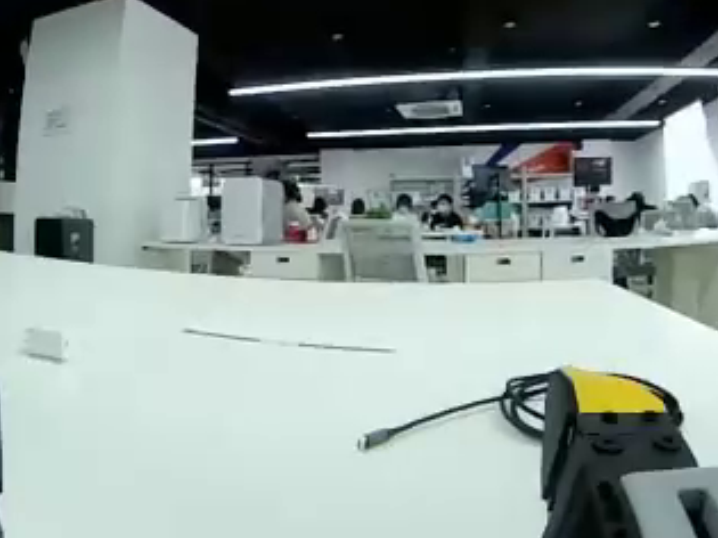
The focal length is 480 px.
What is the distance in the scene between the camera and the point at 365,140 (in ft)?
17.869

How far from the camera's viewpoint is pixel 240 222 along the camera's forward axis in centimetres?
279.9

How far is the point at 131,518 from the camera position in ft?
0.706

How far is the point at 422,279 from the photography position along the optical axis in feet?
7.324

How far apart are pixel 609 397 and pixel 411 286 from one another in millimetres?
1098

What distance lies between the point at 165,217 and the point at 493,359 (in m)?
2.880

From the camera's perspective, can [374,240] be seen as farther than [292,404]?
Yes

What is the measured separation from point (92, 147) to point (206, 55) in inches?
78.37

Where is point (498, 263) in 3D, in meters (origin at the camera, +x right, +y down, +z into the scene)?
(0.736, -0.008, 2.485)

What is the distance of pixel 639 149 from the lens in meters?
5.855

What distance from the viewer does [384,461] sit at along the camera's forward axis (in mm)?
314

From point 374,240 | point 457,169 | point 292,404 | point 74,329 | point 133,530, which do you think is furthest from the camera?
point 457,169

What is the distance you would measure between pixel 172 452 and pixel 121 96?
3317 mm

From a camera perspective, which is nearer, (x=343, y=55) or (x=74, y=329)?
(x=74, y=329)

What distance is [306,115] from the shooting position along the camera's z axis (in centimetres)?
527.1

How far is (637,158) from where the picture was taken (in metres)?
5.863

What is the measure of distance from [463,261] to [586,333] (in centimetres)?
195.7

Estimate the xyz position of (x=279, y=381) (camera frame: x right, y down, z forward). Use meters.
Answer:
(-0.076, 0.116, 0.475)

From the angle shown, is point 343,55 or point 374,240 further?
point 343,55

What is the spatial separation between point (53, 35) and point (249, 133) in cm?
256.3

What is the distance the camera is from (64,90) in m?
2.952

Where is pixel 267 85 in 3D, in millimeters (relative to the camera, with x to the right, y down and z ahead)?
(-1011, -2077, 5107)

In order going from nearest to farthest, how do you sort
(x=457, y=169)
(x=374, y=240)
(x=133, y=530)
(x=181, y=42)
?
1. (x=133, y=530)
2. (x=374, y=240)
3. (x=181, y=42)
4. (x=457, y=169)
